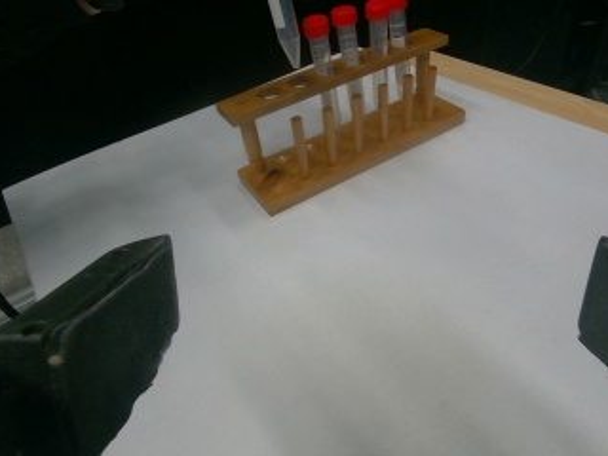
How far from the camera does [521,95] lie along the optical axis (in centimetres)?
49.7

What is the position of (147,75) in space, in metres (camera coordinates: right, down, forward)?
(-0.379, -0.373, 1.033)

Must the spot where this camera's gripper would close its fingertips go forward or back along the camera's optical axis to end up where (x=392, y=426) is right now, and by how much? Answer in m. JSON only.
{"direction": "forward", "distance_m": 0.111}

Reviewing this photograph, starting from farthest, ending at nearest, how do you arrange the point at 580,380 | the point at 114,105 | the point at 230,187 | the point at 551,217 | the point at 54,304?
the point at 114,105
the point at 230,187
the point at 551,217
the point at 580,380
the point at 54,304

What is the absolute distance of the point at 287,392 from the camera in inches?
9.73

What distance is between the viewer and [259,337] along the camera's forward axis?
27.9 centimetres

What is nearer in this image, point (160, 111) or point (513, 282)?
point (513, 282)

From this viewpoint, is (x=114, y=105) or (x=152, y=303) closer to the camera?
(x=152, y=303)

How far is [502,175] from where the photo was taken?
0.362 m

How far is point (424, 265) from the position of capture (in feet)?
0.993

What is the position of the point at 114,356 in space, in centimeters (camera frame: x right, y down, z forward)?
(-3.1, 2.1, 7.1)

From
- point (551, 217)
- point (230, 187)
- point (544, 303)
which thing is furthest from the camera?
point (230, 187)

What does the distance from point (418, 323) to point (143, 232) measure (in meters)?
0.251

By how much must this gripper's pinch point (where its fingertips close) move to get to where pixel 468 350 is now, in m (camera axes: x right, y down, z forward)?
(0.084, 0.069, 0.136)

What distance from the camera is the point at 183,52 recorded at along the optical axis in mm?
1031

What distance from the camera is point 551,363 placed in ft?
0.764

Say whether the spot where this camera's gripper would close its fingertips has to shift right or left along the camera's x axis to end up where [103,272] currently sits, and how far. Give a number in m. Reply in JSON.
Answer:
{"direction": "left", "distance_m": 0.053}

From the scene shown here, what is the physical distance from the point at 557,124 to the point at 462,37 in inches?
45.84

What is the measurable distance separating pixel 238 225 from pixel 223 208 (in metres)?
0.031

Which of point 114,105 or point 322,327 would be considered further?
point 114,105

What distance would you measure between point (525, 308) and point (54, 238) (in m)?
0.394

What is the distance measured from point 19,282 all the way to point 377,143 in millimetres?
1271

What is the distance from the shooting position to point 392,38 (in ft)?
1.271

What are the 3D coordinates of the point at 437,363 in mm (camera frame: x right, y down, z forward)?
(81, 83, 245)

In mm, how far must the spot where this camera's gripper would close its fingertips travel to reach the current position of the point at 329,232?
232

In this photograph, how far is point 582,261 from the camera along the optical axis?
0.923ft

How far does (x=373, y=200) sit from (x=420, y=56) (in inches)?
6.59
